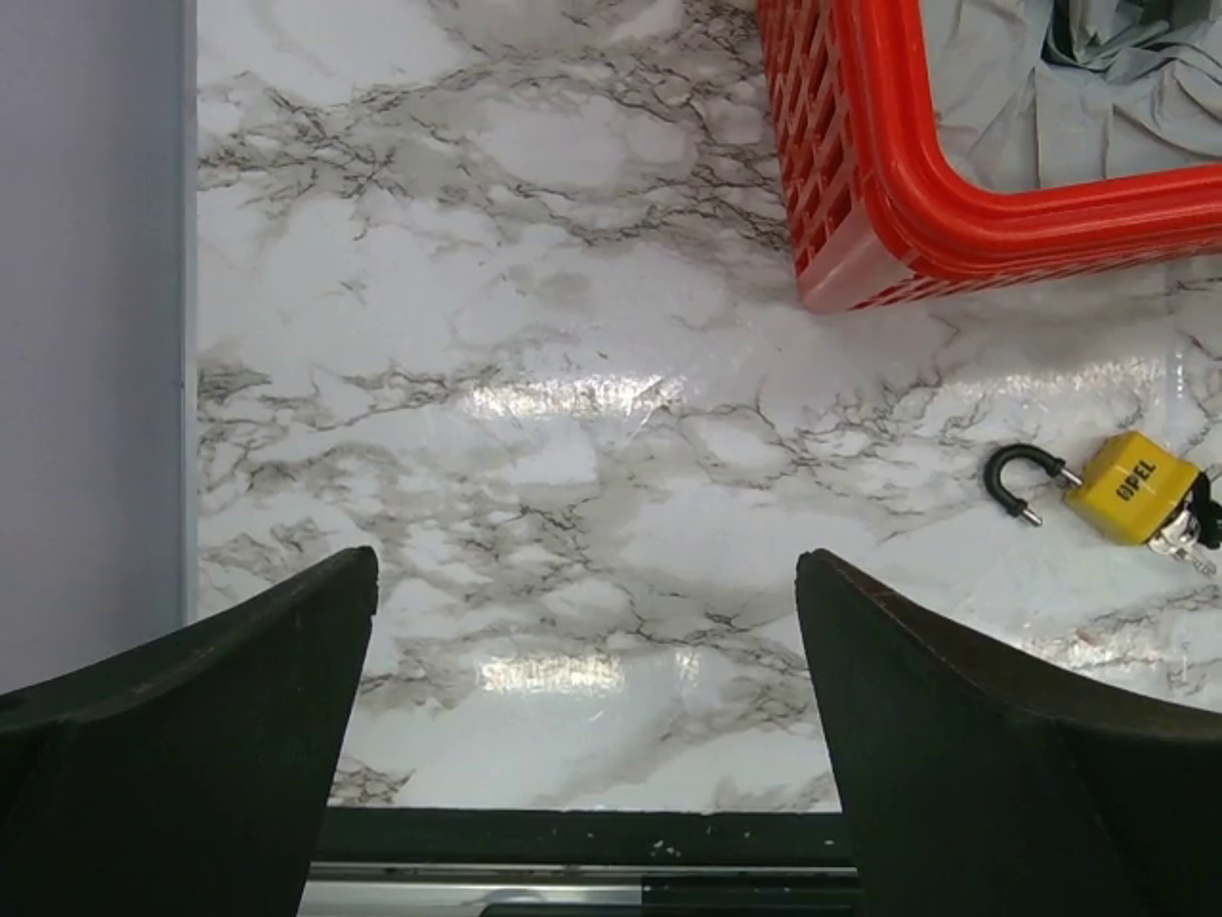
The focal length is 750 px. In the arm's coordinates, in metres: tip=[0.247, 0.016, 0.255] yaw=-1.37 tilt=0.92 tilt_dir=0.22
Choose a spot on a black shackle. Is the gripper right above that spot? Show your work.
Black shackle: at (1012, 453)
Going straight down, the gripper lands at: (618, 523)
Gap right in the image ≈ 0.201 m
Gap up in the image ≈ 0.035 m
Image right, in the arm's axes = (cos(yaw), sin(yaw)) = (cos(-1.37), sin(-1.37)) = (0.199, -0.980)
Image up, in the arm's axes = (-sin(yaw), cos(yaw)) = (0.980, 0.199)
Move = gap right * image right + gap up * image up = 0.201 * (0.199, -0.980) + 0.035 * (0.980, 0.199) = (0.074, -0.190) m
Target = tip + move = (0.247, 0.016) + (0.074, -0.190) = (0.321, -0.174) m
Distance to move = sqrt(0.074^2 + (-0.190)^2) = 0.204 m
Lined up (within 0.02 m)? 0.204 >= 0.02, so no
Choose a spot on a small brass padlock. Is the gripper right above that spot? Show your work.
Small brass padlock: at (1135, 491)
Going straight down, the gripper lands at: (618, 523)
Gap right in the image ≈ 0.248 m
Gap up in the image ≈ 0.015 m
Image right, in the arm's axes = (cos(yaw), sin(yaw)) = (cos(-1.37), sin(-1.37)) = (0.199, -0.980)
Image up, in the arm's axes = (-sin(yaw), cos(yaw)) = (0.980, 0.199)
Move = gap right * image right + gap up * image up = 0.248 * (0.199, -0.980) + 0.015 * (0.980, 0.199) = (0.064, -0.240) m
Target = tip + move = (0.247, 0.016) + (0.064, -0.240) = (0.311, -0.224) m
Distance to move = sqrt(0.064^2 + (-0.240)^2) = 0.248 m
Lined up (within 0.02 m)? 0.248 >= 0.02, so no
